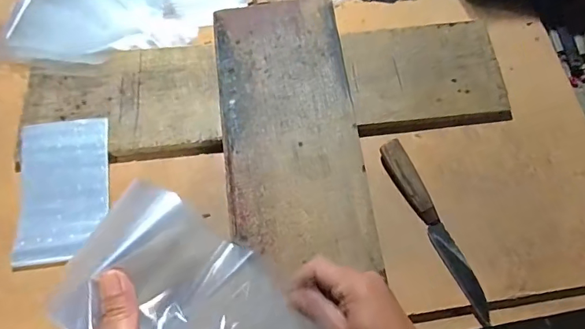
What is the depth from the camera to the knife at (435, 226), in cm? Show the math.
Opposite edges: (383, 144), (491, 325)
Physical size across the view ≈ 27.8 cm
Size in pixels = √((491 − 383)² + (325 − 144)²) = 211 px
Focal length ≈ 430 px
Distance = focal length × physical size / size in pixels = 430 × 27.8 / 211 = 56.7 cm
